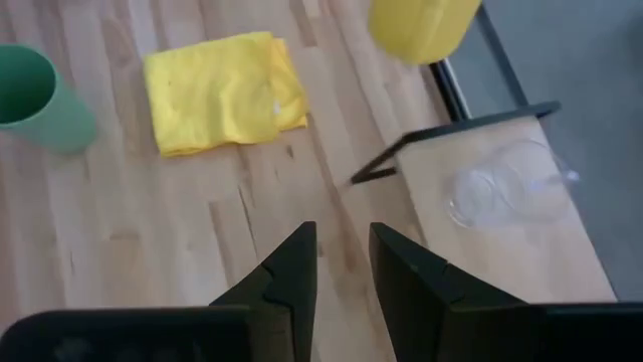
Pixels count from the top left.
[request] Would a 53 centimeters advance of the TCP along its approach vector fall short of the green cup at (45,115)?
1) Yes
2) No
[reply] 2
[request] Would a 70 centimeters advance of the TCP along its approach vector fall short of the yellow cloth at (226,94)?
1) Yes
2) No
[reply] 2
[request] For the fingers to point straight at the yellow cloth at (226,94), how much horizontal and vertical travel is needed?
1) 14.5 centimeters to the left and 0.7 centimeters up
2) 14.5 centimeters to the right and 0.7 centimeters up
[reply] 1
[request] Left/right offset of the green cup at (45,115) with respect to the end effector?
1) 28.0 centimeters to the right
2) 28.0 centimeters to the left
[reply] 2
